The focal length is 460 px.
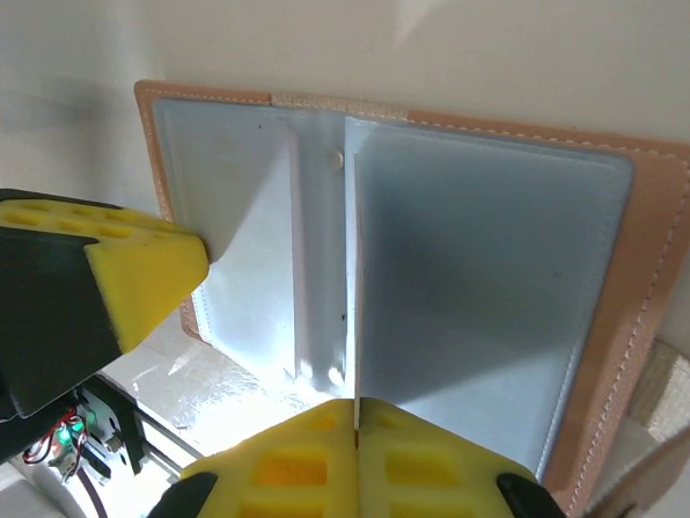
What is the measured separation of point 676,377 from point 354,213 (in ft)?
0.257

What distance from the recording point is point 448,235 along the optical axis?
0.340 feet

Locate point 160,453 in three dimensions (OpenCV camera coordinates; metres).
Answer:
(-0.120, 0.127, 0.296)

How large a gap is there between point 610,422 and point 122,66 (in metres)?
0.185

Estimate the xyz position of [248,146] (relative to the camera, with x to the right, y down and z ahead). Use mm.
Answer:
(-27, -32, 129)

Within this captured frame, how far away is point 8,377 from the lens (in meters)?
0.128

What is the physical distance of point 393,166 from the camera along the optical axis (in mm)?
105

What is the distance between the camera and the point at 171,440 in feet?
0.903

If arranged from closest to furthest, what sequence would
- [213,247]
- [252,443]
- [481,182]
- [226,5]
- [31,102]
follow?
[252,443]
[481,182]
[226,5]
[213,247]
[31,102]

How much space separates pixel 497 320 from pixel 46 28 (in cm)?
20.1

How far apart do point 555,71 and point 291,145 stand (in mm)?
63

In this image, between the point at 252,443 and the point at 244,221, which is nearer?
the point at 252,443

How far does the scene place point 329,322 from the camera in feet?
0.447

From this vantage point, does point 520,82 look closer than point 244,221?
Yes

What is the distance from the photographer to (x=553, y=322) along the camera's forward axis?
0.315ft

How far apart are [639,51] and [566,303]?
0.048 meters

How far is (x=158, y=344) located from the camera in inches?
9.17

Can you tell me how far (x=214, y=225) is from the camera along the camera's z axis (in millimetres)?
153

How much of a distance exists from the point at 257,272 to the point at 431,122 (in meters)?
0.075

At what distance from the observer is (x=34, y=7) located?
18.0cm

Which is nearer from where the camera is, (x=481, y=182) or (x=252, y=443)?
(x=252, y=443)

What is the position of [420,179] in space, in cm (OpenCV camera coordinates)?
(1.7, -1.8, 10.2)

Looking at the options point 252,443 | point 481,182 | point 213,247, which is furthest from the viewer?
point 213,247
